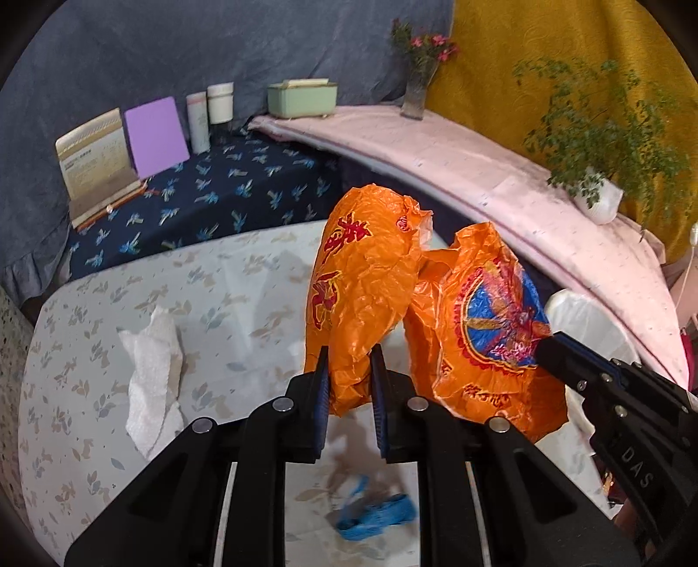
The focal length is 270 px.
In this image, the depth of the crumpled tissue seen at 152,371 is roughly 6.7 inches.
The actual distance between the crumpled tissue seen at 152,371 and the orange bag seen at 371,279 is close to 7.8 inches.
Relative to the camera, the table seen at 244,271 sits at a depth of 11.9 inches.
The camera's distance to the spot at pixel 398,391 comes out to 3.3 inches.
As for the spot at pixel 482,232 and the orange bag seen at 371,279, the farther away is the spot at pixel 482,232.
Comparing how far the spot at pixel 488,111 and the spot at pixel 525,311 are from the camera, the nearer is the spot at pixel 525,311.
